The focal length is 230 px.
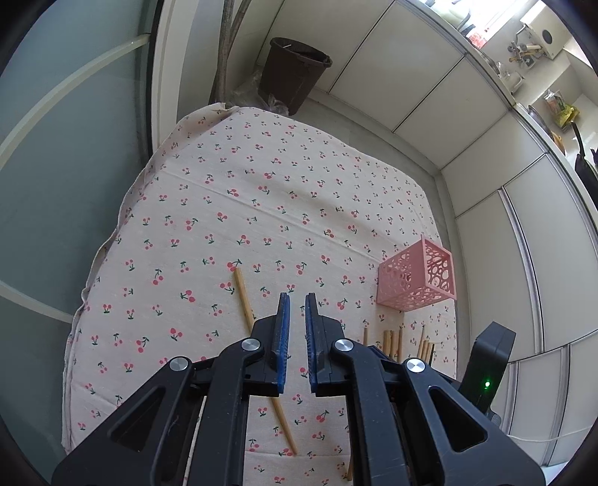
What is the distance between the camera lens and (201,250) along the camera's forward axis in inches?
10.20

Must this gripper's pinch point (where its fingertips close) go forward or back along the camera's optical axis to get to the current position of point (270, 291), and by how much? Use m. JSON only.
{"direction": "forward", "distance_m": 0.143}

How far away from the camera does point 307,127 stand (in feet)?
1.459

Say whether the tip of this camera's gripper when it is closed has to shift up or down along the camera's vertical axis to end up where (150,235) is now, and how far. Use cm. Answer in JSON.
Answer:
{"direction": "up", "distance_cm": 4.5}

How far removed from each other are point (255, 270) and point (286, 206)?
11.3 cm

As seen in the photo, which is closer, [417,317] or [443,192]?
[417,317]

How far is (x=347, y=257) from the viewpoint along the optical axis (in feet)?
1.136

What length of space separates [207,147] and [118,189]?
15.9 cm

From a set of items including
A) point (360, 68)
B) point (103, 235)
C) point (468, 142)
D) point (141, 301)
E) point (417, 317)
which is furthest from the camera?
point (468, 142)

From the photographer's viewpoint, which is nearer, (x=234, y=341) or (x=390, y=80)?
(x=234, y=341)

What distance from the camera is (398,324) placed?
1.093 ft

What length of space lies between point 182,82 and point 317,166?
41.3 cm

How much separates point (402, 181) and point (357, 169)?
0.480ft

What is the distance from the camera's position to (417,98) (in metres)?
0.865

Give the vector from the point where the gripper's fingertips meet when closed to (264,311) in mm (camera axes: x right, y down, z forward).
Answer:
(-40, 45, 129)

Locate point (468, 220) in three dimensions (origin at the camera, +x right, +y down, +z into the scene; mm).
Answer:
(827, -117, 899)

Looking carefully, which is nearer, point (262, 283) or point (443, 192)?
point (262, 283)

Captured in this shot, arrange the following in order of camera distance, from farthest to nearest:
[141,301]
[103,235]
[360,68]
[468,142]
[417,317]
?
[468,142], [360,68], [417,317], [103,235], [141,301]

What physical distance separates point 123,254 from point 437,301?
420mm

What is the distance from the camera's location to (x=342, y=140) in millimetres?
979

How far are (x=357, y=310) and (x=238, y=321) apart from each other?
167 mm

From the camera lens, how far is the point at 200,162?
1.024 feet

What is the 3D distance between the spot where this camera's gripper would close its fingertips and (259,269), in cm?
15.7

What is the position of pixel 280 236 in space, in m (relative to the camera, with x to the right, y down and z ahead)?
(-0.025, -0.010, 0.312)

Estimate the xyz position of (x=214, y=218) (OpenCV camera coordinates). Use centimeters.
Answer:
(-10.8, -3.3, 28.3)

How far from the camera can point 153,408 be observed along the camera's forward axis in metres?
0.046

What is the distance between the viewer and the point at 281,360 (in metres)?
0.073
